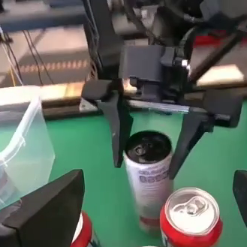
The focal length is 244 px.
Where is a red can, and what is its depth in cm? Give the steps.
Position in the image: (190, 218)
Endpoints: (160, 228), (222, 228)
Size in pixels = 222 − 160 = 62 px
Real size ≈ 6.1 cm
Distance = focal length × real size / size in pixels = 244 × 6.1 / 62 = 24.0 cm
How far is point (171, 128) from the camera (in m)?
0.53
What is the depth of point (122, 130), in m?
0.29
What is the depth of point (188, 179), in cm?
42.6
